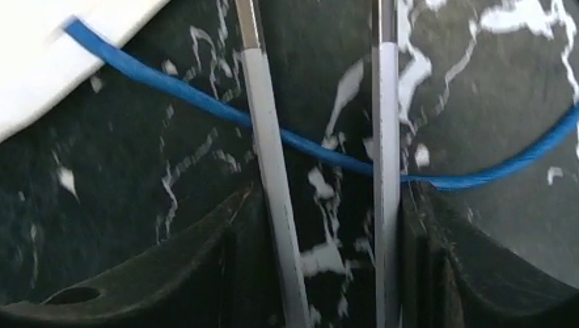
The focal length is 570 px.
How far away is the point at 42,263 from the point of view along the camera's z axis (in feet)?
0.566

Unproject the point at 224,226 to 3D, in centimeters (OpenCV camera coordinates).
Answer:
(-1.2, 1.1, 11.0)

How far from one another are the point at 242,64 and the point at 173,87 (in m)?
0.020

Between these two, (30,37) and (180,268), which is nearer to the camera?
(180,268)

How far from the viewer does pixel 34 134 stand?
16.8cm

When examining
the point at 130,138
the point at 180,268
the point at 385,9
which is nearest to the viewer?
the point at 180,268

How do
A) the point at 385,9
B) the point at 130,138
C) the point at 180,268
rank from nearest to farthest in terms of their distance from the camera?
the point at 180,268 < the point at 385,9 < the point at 130,138

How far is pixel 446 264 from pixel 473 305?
0.83 inches

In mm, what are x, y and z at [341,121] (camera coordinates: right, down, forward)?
(14, -12, 152)

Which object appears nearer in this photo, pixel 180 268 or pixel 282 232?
pixel 180 268

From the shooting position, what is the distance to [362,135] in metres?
0.152

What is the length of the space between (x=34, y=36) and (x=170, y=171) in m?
0.051

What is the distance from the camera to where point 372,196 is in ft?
0.505

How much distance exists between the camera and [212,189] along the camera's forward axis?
161mm

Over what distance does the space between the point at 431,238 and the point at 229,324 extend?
3.7 centimetres

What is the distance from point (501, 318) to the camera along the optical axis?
0.048m

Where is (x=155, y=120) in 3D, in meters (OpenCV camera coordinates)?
(-0.036, -0.012, 0.161)

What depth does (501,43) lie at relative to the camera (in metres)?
0.142

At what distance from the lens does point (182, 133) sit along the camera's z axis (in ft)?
0.527

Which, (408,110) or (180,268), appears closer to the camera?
(180,268)

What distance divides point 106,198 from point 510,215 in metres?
0.111

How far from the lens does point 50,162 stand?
6.63 inches

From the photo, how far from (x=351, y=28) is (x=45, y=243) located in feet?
0.345
